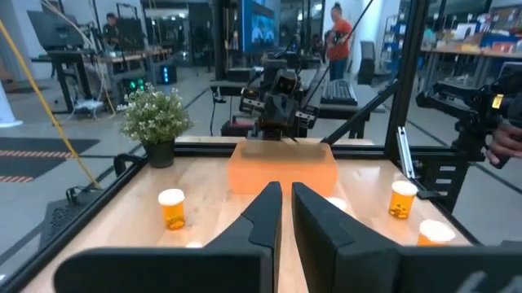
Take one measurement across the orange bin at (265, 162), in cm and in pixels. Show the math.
Physical size ≈ 24.2 cm
Edge pixels: (228, 166), (336, 169)
Apparent size = √((336 - 228)² + (169 - 166)²) = 108 px
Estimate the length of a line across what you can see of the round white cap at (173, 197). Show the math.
Physical size ≈ 4.6 cm
Edge pixels: (158, 197), (183, 197)
Apparent size = 183 - 158 = 25 px
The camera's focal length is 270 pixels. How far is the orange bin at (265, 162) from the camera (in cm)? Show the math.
Distance = focal length × physical size / apparent size = 270 × 24.2 / 108 = 60.5 cm
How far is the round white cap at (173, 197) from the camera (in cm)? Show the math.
Distance = focal length × physical size / apparent size = 270 × 4.6 / 25 = 49.7 cm
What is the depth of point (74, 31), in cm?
354.3
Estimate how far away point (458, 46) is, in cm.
434.7
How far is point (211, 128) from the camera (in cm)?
299.5
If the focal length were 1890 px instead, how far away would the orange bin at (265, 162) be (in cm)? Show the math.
Distance = focal length × physical size / apparent size = 1890 × 24.2 / 108 = 423.5 cm
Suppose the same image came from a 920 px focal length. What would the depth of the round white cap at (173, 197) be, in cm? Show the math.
Distance = focal length × physical size / apparent size = 920 × 4.6 / 25 = 169.3 cm
